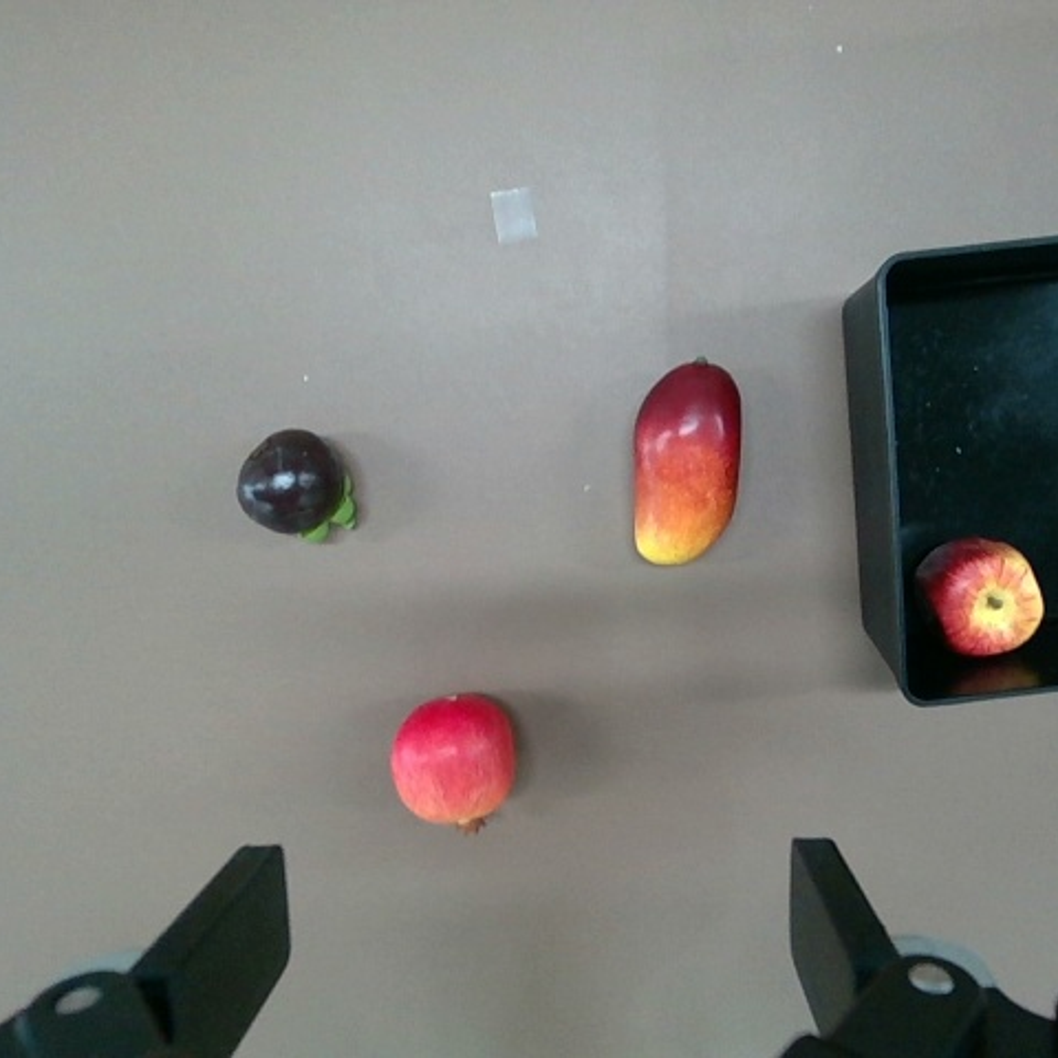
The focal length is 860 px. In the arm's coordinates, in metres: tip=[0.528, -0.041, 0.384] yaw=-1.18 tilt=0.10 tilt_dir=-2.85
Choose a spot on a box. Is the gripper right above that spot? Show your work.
Box: at (876, 466)
Going straight down, the gripper lands at: (587, 519)
Offset right in the image ≈ 0.163 m
Offset up in the image ≈ 0.039 m
Image right, in the arm's axes = (cos(yaw), sin(yaw)) = (cos(-1.18), sin(-1.18)) = (0.381, -0.925)
Image up, in the arm's axes = (-sin(yaw), cos(yaw)) = (0.925, 0.381)
Move = offset right × image right + offset up × image up = 0.163 × (0.381, -0.925) + 0.039 × (0.925, 0.381) = (0.098, -0.136) m
Target = tip + move = (0.528, -0.041) + (0.098, -0.136) = (0.626, -0.177) m
Distance to move = √(0.098² + (-0.136)²) = 0.168 m
Lined up (within 0.02 m)? 0.168 ≥ 0.02, so no
